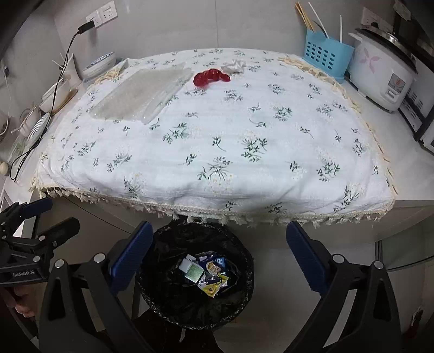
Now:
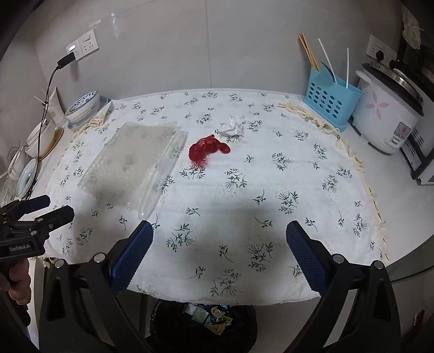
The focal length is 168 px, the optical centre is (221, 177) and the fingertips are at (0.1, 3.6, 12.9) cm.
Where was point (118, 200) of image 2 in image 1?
[125, 116]
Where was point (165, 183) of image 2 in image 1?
[170, 99]
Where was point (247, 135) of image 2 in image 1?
[246, 73]
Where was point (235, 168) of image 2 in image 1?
[233, 89]
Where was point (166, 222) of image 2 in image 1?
[166, 122]
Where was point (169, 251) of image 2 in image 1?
[164, 144]
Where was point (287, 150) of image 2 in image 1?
[283, 84]
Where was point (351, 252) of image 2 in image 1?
[354, 167]
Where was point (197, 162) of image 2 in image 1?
[200, 86]
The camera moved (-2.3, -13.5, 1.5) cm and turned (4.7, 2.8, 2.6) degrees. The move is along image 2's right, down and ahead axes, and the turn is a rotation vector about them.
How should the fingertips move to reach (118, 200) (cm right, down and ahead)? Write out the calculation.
In image 1: (125, 116)
Lens distortion: too large to triangulate
Estimated depth ≈ 27.0 cm
Right of the camera ≈ -19.2 cm
Down from the camera ≈ 4.3 cm
Offset = (right, down, depth) - fingertips = (-19.2, 4.3, 27.0) - (0.1, 3.6, 12.9) = (-19.3, 0.7, 14.1) cm
If I closed now, would that point be between the fingertips? no
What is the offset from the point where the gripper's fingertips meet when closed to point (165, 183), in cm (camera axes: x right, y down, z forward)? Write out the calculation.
In image 1: (170, 99)
Lens distortion: too large to triangulate
Estimated depth ≈ 28.8 cm
Right of the camera ≈ -9.9 cm
Down from the camera ≈ 1.1 cm
Offset = (right, down, depth) - fingertips = (-9.9, 1.1, 28.8) - (0.1, 3.6, 12.9) = (-10.0, -2.5, 15.9) cm
If I closed now, would that point be between the fingertips? no
